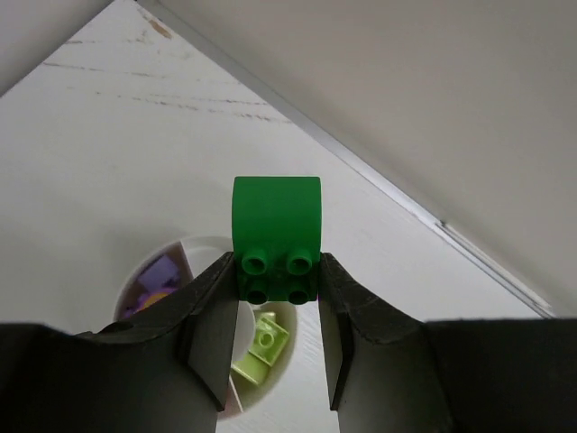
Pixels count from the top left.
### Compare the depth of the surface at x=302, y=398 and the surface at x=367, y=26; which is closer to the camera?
Of the surface at x=302, y=398 and the surface at x=367, y=26, the camera is closer to the surface at x=367, y=26.

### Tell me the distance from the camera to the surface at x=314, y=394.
Looking through the camera, the surface at x=314, y=394 is about 390 millimetres away.

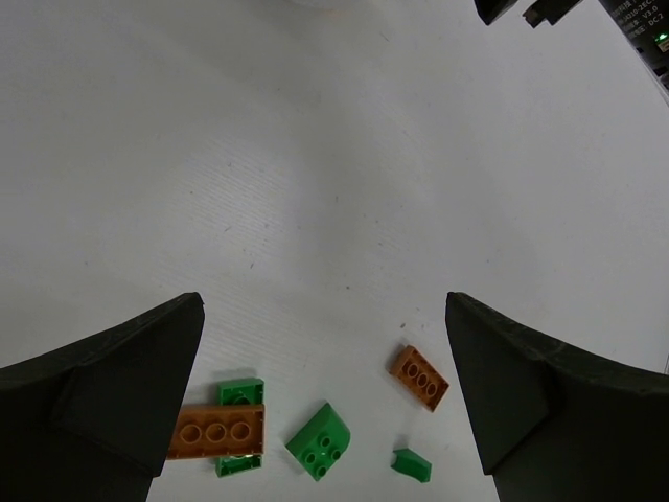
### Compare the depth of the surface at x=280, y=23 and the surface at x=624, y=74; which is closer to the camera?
Of the surface at x=280, y=23 and the surface at x=624, y=74, the camera is closer to the surface at x=280, y=23.

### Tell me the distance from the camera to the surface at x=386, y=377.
Looking through the camera, the surface at x=386, y=377 is about 367 millimetres away.

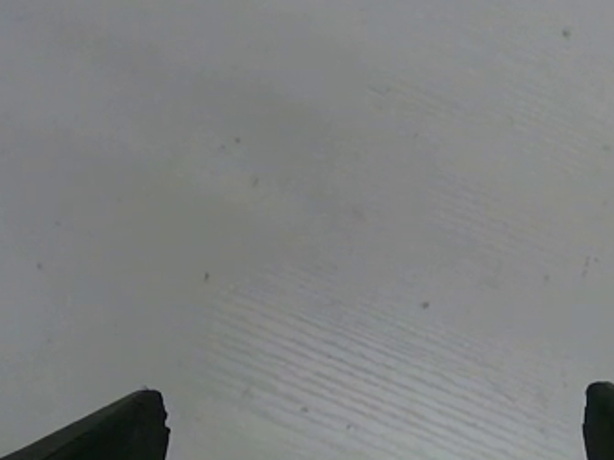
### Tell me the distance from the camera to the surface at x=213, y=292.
Looking through the camera, the surface at x=213, y=292 is about 284 millimetres away.

